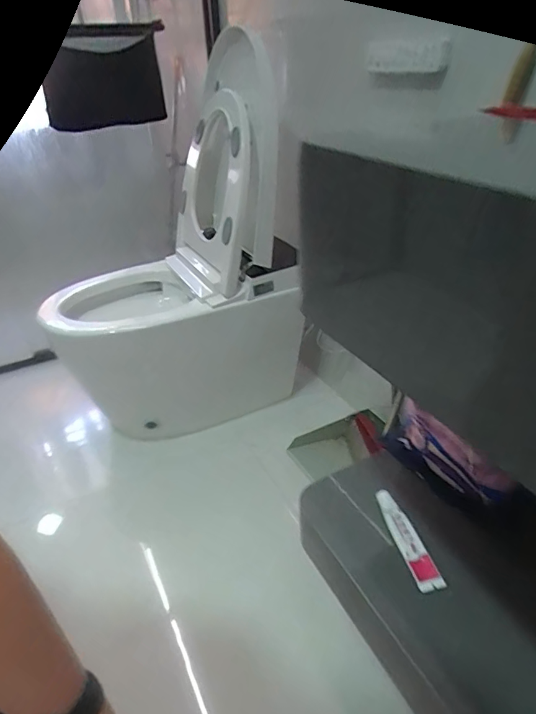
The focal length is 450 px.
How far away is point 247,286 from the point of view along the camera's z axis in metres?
1.088

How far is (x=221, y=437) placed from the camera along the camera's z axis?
123.6 cm

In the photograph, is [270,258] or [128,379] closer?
[270,258]

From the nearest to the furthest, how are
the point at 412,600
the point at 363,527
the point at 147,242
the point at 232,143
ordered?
the point at 412,600 → the point at 363,527 → the point at 232,143 → the point at 147,242

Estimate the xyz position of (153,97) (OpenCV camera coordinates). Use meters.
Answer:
(-0.346, -0.785, 1.374)

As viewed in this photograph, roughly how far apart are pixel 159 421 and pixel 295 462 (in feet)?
1.269

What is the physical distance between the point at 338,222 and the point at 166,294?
101.8 cm

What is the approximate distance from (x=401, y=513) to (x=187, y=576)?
0.906 m

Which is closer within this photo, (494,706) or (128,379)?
(494,706)

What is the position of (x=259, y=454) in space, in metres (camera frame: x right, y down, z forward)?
(-0.022, 0.261, 1.211)

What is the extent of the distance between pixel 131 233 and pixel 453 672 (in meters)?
2.013

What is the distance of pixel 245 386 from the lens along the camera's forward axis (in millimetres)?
1270

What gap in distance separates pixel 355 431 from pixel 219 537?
46.0cm

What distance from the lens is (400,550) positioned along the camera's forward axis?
0.522 metres

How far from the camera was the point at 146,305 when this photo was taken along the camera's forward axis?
1274 mm

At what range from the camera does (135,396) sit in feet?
4.028

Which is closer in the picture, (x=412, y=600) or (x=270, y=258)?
(x=412, y=600)

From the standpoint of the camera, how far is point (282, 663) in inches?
40.31

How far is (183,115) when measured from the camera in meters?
1.710

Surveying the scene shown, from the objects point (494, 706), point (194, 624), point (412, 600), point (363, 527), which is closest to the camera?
point (494, 706)

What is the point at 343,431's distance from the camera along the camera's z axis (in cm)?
122.1

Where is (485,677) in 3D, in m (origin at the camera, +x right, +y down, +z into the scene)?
(0.204, 0.300, 0.426)

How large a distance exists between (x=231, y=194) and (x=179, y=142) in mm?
872
